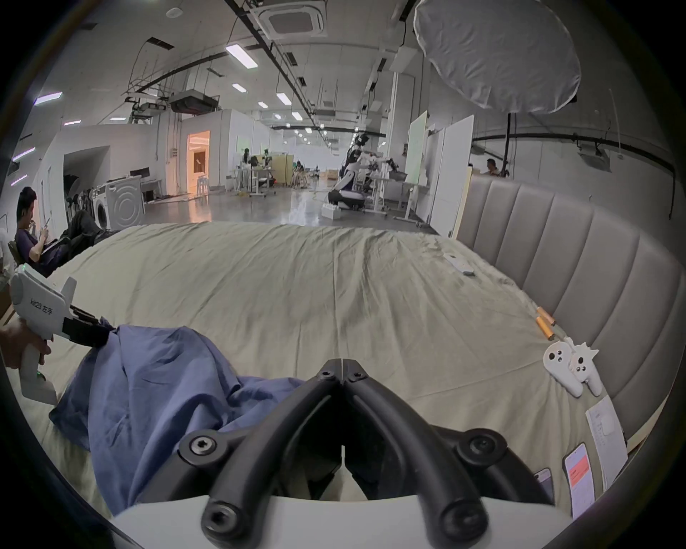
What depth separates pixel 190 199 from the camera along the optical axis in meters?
4.455

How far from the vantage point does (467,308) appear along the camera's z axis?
40.6 centimetres

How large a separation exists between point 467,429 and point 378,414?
22.7cm

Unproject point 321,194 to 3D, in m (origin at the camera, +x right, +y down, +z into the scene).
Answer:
(-0.614, -2.268, 5.415)

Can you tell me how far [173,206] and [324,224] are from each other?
14.666 feet

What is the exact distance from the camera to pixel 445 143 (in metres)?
2.483

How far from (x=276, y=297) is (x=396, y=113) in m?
6.234

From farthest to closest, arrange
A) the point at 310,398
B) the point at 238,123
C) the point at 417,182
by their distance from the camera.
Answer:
the point at 238,123 > the point at 417,182 > the point at 310,398

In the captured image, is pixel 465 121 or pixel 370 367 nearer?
pixel 370 367

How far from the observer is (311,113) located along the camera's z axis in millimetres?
5660

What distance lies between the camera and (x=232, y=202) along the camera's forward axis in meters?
4.133

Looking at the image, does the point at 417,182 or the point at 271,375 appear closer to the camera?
the point at 271,375

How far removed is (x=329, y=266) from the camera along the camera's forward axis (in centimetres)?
52.6

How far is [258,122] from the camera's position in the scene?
5611 mm

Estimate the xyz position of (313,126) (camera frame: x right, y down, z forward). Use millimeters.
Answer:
(-1011, -5049, 5691)

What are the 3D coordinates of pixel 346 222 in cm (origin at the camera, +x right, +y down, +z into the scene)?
(4.2, -77.5, 294.3)

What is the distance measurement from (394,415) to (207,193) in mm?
7079

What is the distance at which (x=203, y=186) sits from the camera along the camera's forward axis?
4880 mm

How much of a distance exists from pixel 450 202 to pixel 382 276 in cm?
253.8

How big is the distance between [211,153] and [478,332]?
788.6 cm

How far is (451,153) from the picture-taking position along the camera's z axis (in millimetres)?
2306

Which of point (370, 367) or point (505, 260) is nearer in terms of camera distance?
point (370, 367)

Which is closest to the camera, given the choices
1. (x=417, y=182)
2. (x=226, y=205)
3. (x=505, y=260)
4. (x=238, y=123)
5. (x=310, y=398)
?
(x=310, y=398)
